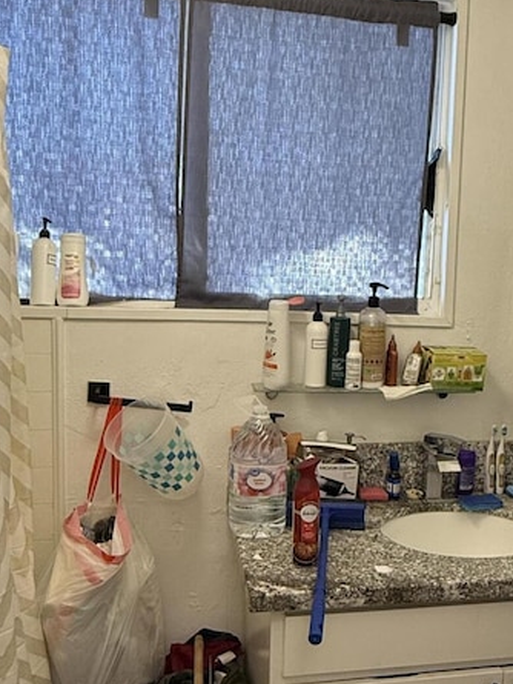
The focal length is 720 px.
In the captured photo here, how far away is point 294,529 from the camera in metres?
1.59

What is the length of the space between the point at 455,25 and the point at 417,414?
1.07 meters

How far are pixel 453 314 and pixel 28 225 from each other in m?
1.15

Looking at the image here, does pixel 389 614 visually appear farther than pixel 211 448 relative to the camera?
No

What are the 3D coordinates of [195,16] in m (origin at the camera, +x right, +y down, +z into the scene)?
(-0.15, -0.83, 1.85)

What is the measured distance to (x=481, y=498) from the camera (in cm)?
190

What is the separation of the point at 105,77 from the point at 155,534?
1.18 meters

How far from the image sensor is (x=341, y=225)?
1.95m

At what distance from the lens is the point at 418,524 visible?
6.05 feet

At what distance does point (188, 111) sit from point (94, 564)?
1.15 meters

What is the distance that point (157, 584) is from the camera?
1.90 meters

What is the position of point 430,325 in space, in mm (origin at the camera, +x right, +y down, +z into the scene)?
(486, -46, 1945)

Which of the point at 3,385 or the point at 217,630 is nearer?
the point at 3,385

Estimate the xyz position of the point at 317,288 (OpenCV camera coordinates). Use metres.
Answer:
(0.17, -0.15, 1.97)

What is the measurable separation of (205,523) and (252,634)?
1.05 feet

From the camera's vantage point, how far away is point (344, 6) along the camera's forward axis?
188cm

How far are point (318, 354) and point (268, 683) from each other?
0.78 metres

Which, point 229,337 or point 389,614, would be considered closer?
point 389,614

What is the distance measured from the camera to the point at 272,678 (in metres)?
1.46

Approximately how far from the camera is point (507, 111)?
1.92m

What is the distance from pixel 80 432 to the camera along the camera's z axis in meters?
1.88
